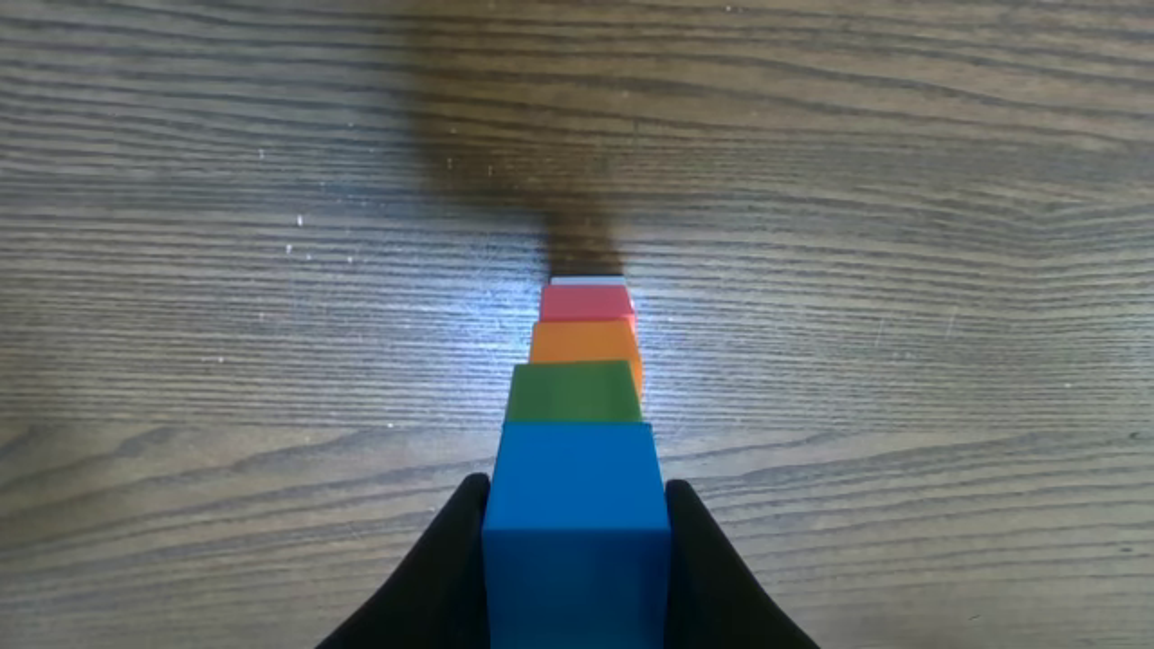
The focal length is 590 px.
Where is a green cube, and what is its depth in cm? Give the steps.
Pixel: (583, 393)
Edges: (511, 391), (635, 391)
Apparent span = 635 − 511 = 124 px
Actual span ≈ 2.2 cm
Depth = focal length × actual span / apparent span = 590 × 2.2 / 124 = 10.5 cm
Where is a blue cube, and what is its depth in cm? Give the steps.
Pixel: (574, 532)
Edges: (482, 536), (669, 536)
Apparent span = 669 − 482 = 187 px
Actual span ≈ 2.4 cm
Depth = focal length × actual span / apparent span = 590 × 2.4 / 187 = 7.6 cm
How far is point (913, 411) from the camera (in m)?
0.230
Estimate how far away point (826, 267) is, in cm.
20.7
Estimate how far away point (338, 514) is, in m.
0.239
